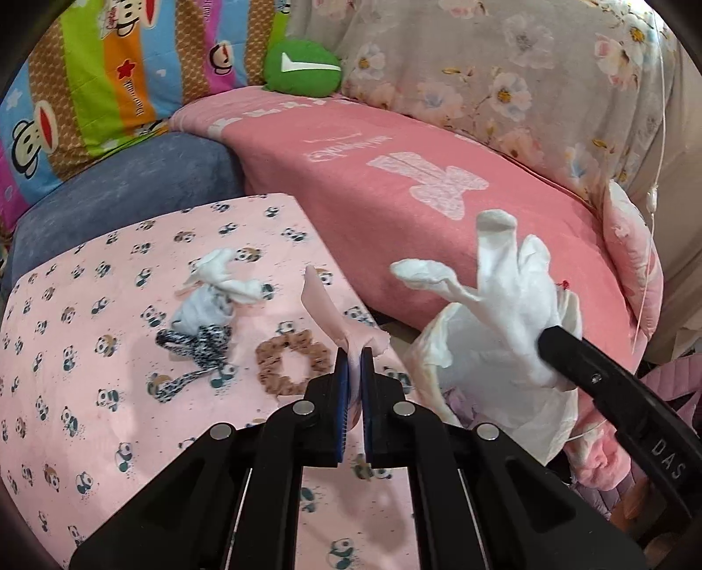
### Between the pale pink cloth @ 327,311 and the green cushion @ 303,68, which is at greater depth?
My answer is the green cushion.

### From the camera's point of view, which is nearer: the pink blanket @ 417,176 or the basket @ 439,347?
The basket, it seems.

### Looking from the camera, how much further away is the spot at 497,189 than the brown scrunchie @ 292,360? Answer in inches. Roughly is fine.
Roughly 12 inches.

### Looking at this photo, would you say the spot at 345,103 is nearer to the camera than the spot at 346,192? Reply YES or NO.
NO

### Tell me the distance between the camera and the spot at 144,399. Answer in inches. Roughly is fine.
It's roughly 7 inches from the lens.

### Give the depth of the spot at 550,137 relative to the camera. Answer in inches. Roughly is fine.
Maybe 25 inches.

### Which of the spot at 181,416 or the spot at 435,119 is the shorter distance from the camera?
Closer: the spot at 181,416

